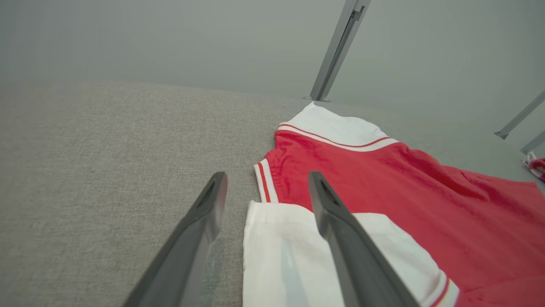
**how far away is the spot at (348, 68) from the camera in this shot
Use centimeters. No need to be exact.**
64 cm.

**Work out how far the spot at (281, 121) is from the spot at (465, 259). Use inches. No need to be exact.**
9 in.

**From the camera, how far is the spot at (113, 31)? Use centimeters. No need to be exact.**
45 cm.

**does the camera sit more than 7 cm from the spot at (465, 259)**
Yes.

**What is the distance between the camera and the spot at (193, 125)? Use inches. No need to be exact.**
9 in.

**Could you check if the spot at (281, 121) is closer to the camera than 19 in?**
Yes.

